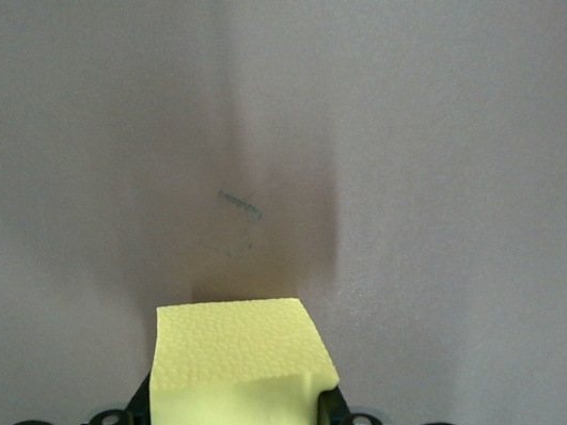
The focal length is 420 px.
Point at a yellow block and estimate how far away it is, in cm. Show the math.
Pixel: (241, 370)
Edge pixels: (151, 397), (316, 397)
Apparent span = 316 - 151 = 165 px
True span ≈ 4.9 cm
Depth = focal length * true span / apparent span = 420 * 4.9 / 165 = 12.5 cm
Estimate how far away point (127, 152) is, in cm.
16.3
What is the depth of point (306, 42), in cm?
15.3
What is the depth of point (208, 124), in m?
0.161
